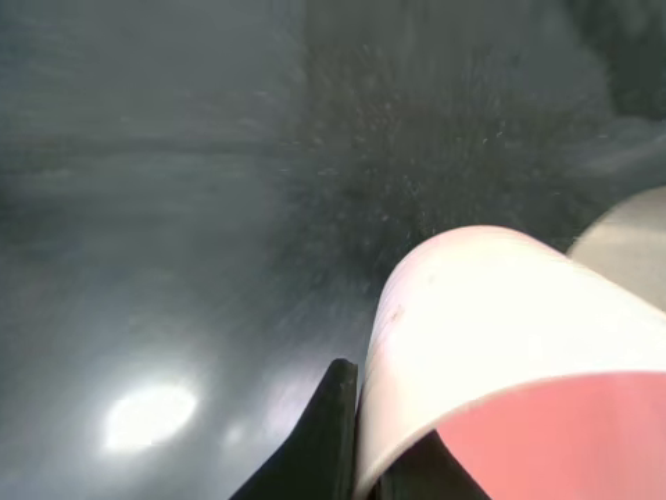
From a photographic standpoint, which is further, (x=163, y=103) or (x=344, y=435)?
(x=163, y=103)

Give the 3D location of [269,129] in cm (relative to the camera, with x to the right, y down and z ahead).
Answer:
(-2.6, -5.0, 18.7)

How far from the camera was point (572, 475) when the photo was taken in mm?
114

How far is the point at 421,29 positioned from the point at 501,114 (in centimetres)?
5.2

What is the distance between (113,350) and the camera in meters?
0.179

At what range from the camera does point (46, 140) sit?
6.87 inches

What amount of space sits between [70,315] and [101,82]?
0.303 feet

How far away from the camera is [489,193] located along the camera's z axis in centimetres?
20.1

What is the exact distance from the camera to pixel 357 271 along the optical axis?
192 millimetres

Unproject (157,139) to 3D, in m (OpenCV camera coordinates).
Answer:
(-0.070, -0.044, 0.180)

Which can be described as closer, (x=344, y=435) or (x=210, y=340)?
(x=344, y=435)

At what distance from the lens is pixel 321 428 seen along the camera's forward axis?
0.239 feet

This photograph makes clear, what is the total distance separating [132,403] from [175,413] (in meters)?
0.017

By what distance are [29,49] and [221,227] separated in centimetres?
9.9

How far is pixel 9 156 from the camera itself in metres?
0.173

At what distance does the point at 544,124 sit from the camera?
204 millimetres

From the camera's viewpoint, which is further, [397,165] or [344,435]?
[397,165]

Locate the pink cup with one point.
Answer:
[532, 349]
